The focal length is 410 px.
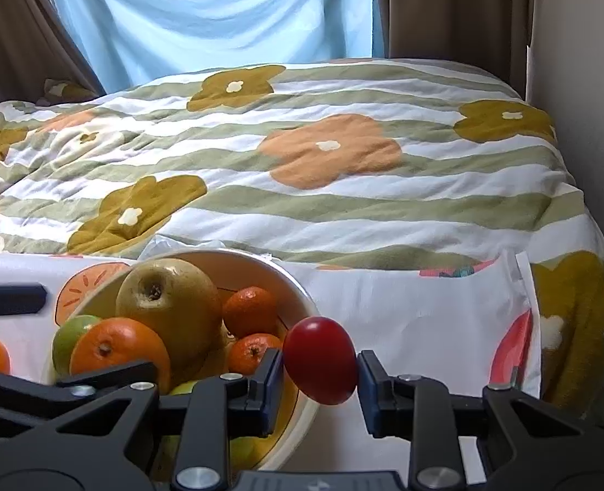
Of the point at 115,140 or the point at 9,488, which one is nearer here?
the point at 9,488

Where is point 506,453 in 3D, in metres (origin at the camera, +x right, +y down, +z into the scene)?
(0.039, 0.039, 0.063)

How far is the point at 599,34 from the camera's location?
645 millimetres

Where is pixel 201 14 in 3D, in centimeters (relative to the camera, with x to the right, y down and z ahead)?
(-39.0, -89.0, 136.2)

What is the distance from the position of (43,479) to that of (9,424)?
0.06 m

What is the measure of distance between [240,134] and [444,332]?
751mm

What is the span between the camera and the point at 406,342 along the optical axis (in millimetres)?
263

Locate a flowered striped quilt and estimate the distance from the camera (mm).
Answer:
(312, 156), 790 mm

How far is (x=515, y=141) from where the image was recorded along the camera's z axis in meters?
0.70

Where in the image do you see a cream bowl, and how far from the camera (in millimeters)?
[295, 288], 266 millimeters

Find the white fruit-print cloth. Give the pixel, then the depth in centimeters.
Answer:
(421,310), 28.0 centimeters

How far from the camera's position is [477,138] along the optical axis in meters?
0.76

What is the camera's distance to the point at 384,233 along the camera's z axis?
1.982 feet

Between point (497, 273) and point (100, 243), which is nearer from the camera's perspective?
point (497, 273)

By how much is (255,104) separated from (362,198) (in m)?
0.49

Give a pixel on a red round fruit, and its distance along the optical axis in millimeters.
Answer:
(321, 359), 129 millimeters

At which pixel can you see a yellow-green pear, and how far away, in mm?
(169, 304), 238 mm

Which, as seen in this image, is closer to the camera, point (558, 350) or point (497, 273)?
point (497, 273)

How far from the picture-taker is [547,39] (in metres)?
0.92

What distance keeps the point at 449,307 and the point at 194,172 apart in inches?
25.70

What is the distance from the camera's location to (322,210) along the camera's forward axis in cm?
67.3

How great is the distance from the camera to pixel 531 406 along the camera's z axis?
7.6 centimetres
